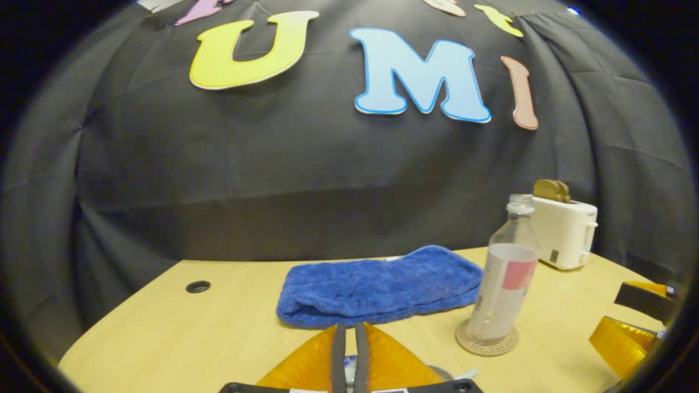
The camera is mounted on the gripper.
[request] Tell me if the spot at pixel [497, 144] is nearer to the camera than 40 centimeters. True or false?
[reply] False
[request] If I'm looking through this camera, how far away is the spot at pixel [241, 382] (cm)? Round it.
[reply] ~16 centimeters
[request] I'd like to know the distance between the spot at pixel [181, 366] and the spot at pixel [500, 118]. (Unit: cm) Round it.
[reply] ~95 centimeters
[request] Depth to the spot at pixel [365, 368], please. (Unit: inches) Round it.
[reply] ~3 inches
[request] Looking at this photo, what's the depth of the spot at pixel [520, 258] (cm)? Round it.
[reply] ~19 centimeters
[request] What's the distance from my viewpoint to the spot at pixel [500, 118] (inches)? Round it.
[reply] ~23 inches
